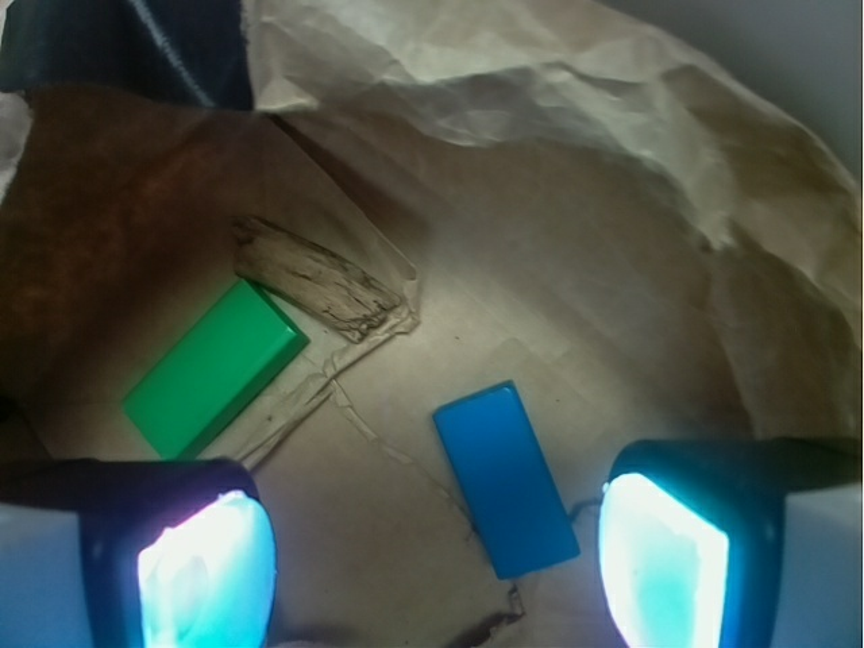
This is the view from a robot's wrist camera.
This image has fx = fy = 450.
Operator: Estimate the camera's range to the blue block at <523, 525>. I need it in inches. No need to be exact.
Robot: 6 inches, roughly.
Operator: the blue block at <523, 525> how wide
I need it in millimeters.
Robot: Close to 30 millimeters.
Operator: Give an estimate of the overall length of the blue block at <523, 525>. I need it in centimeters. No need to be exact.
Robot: 6 centimeters.
